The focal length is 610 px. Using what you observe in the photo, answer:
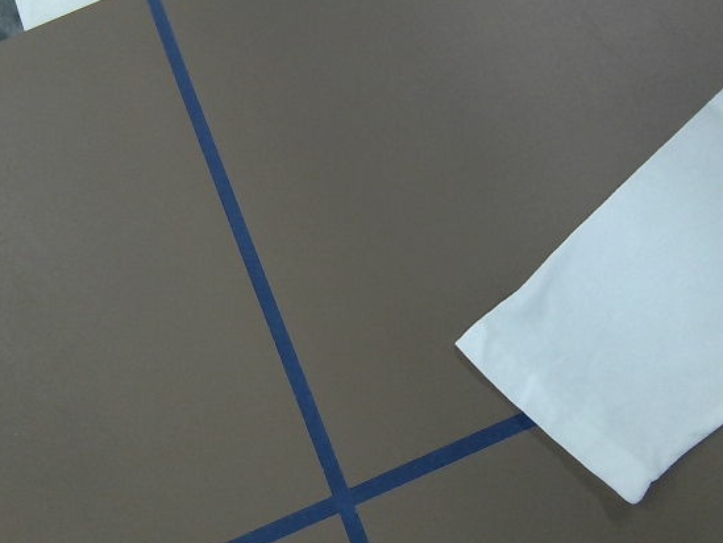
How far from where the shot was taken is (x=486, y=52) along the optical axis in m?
0.425

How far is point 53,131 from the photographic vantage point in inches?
17.03

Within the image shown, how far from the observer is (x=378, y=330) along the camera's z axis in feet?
1.254

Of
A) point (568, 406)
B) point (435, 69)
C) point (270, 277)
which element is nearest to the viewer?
point (568, 406)

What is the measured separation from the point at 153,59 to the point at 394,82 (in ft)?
0.580

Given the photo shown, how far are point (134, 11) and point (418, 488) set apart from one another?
1.283 ft

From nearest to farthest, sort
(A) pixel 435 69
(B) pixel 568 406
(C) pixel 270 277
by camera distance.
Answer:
(B) pixel 568 406 < (C) pixel 270 277 < (A) pixel 435 69

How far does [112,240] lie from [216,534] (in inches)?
7.84

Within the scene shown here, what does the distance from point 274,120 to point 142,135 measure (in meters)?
0.094

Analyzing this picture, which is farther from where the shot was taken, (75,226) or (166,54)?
(166,54)

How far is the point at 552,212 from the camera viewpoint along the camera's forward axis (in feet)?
1.289

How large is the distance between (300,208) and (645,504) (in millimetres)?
270

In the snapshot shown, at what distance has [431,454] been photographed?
0.362m

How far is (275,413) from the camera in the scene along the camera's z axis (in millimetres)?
374

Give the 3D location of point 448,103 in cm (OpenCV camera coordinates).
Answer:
(5.9, -11.5, 41.7)

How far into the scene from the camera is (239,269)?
15.67 inches

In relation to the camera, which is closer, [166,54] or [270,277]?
[270,277]

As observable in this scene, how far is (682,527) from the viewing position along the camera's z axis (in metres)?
0.343

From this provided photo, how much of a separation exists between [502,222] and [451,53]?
128mm

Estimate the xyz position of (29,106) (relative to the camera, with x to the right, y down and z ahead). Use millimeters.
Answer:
(-241, -120, 439)

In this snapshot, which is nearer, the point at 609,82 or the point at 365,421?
the point at 365,421

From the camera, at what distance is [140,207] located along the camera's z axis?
414 mm

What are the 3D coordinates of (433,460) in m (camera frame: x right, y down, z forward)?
(0.042, 0.110, 0.361)
